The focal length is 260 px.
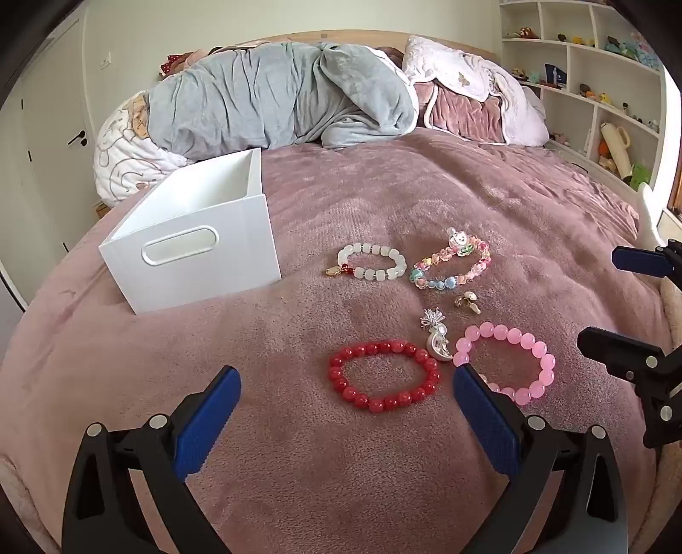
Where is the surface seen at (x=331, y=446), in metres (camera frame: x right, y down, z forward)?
(-0.007, 0.092, 0.139)

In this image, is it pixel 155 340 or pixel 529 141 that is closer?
pixel 155 340

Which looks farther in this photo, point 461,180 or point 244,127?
point 244,127

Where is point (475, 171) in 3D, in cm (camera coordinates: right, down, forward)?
(23.4, -21.8, 38.7)

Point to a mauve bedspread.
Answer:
(384, 469)

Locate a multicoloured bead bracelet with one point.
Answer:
(478, 266)

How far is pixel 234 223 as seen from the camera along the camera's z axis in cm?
21.8

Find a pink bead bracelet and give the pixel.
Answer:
(545, 365)

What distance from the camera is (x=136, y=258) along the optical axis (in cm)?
20.1

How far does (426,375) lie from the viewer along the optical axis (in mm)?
171

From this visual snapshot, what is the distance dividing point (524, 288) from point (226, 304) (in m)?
0.287

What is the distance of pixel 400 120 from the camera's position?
1.957ft

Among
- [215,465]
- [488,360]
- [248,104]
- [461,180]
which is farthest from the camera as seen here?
[248,104]

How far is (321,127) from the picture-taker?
66.6 centimetres

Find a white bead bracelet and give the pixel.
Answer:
(399, 261)

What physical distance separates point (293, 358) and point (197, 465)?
12.8 centimetres

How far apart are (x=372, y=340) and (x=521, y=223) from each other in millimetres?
268

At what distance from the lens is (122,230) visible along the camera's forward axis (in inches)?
8.03

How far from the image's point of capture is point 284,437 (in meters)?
0.143

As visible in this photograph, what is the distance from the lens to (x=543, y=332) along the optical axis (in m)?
0.161

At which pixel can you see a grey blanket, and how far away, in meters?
[277,98], 0.614 meters

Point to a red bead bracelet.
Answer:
[434,369]

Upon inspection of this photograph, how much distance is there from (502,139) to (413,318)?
1085 mm
